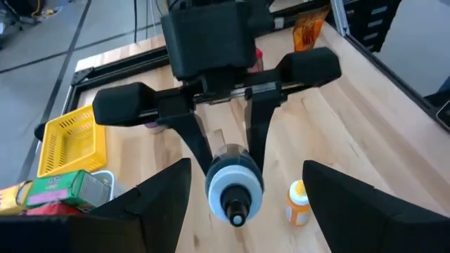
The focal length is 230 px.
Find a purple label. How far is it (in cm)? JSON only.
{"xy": [47, 197], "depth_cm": 29.3}
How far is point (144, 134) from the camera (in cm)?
50.2
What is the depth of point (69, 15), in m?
3.339
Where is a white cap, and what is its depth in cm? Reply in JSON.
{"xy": [297, 192], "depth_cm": 26.7}
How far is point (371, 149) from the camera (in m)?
0.384
